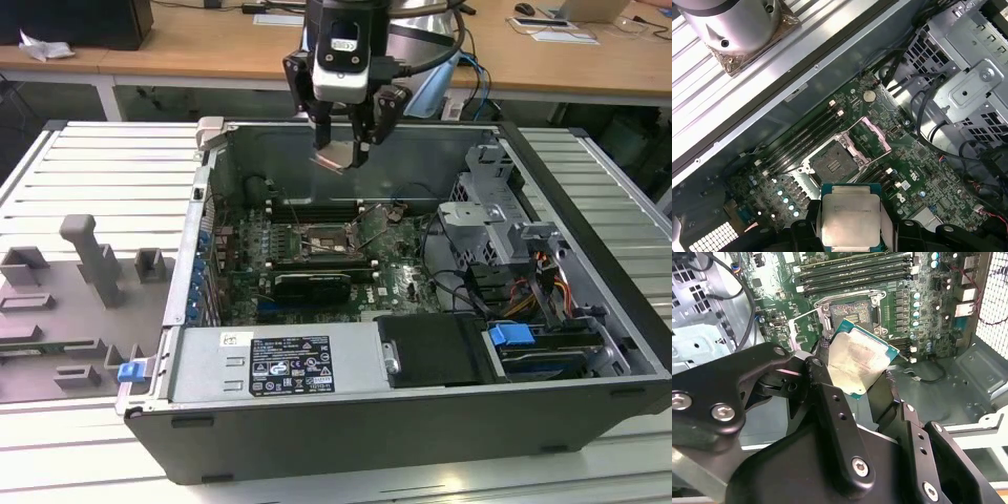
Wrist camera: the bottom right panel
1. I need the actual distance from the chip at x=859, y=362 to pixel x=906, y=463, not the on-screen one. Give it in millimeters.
around 80 millimeters
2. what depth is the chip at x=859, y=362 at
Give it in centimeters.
around 14.4 centimeters
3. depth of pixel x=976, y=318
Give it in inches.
around 10.7 inches
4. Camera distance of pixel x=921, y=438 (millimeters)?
around 94 millimeters
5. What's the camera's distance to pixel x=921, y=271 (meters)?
around 0.271 meters
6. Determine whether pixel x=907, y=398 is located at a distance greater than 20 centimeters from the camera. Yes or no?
yes
